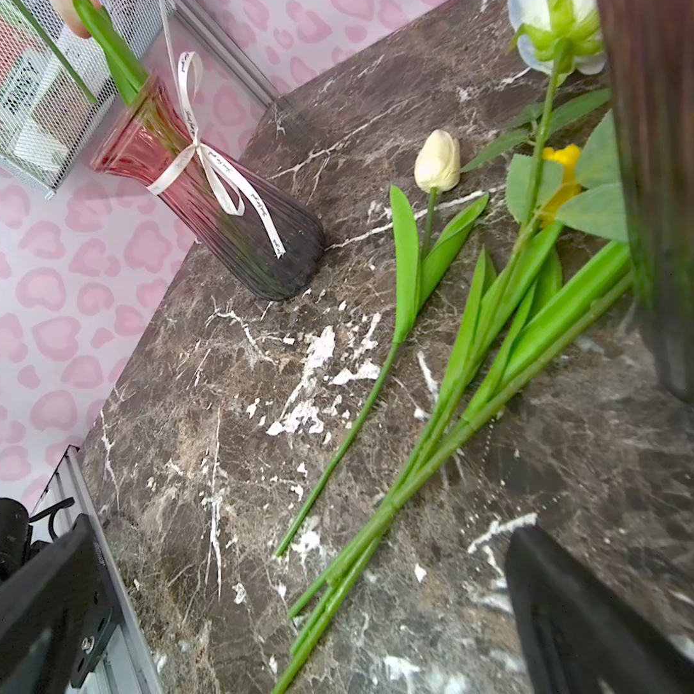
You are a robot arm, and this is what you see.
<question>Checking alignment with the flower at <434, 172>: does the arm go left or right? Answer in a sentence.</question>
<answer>To bring the tool in line with the flower at <434, 172>, nudge it right.</answer>
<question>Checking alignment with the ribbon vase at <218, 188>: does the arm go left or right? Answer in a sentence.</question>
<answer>To bring the tool in line with the ribbon vase at <218, 188>, nudge it left.</answer>
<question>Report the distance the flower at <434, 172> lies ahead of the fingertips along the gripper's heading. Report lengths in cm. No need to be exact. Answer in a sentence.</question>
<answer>Depth-wise, along the approach, the flower at <434, 172> lies in front of the fingers by 29cm.</answer>
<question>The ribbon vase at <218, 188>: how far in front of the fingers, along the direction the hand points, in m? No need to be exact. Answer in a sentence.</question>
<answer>Along the tool axis, the ribbon vase at <218, 188> sits beyond the tool tip by 0.31m.</answer>
